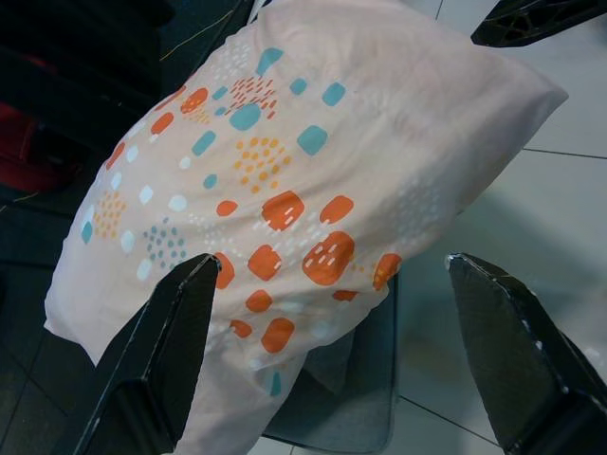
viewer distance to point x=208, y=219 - 372 mm
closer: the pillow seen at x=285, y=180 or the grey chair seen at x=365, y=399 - the pillow
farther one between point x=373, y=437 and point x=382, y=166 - point x=373, y=437
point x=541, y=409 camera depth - 70 mm
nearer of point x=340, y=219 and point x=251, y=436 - point x=340, y=219
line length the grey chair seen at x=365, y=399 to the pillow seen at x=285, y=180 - 329 mm
